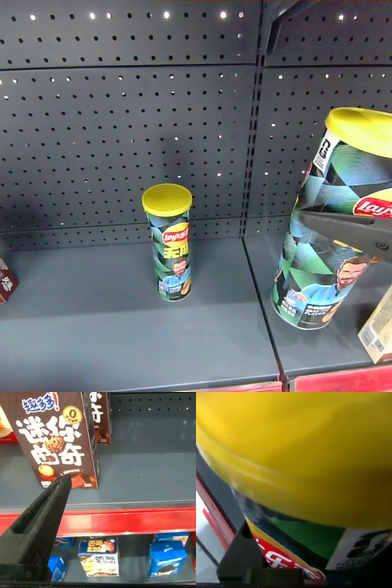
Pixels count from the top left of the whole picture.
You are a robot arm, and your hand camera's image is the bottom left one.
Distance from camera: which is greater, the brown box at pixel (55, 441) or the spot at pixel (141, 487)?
the spot at pixel (141, 487)
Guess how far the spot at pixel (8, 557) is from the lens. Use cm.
7.0 cm
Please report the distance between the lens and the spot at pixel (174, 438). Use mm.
359 mm
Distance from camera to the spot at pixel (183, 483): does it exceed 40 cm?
no
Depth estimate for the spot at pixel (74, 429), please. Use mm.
215 mm
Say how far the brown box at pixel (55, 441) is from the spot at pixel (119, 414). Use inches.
10.6 in
